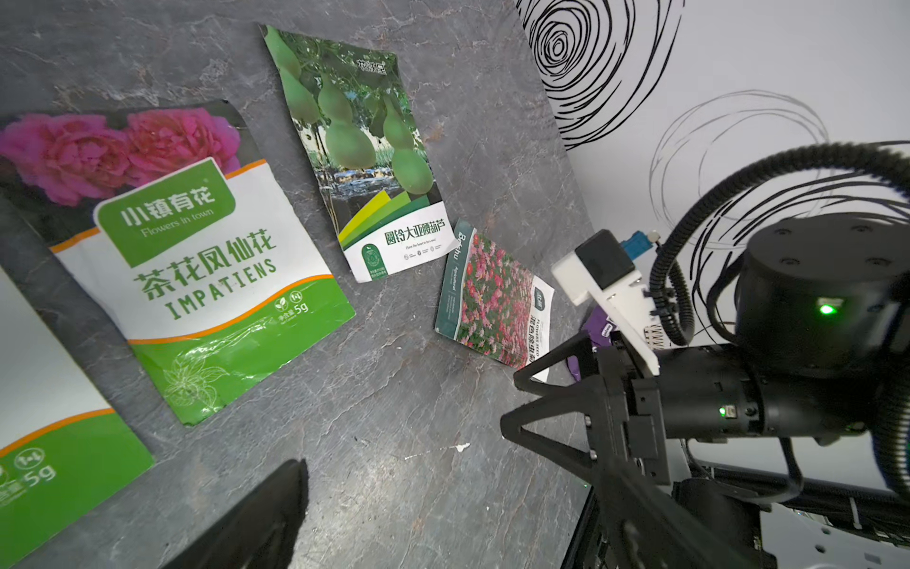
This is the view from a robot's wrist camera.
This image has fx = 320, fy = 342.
> Tell me how much farther the gripper must advance to line up with the red-pink flower-field packet at (x=494, y=301). Give it in cm.
22.9
> How far should the hand move laterally to line up with the red-pink flower-field packet at (x=494, y=301), in cm? Use signs: + is left.
-4.5
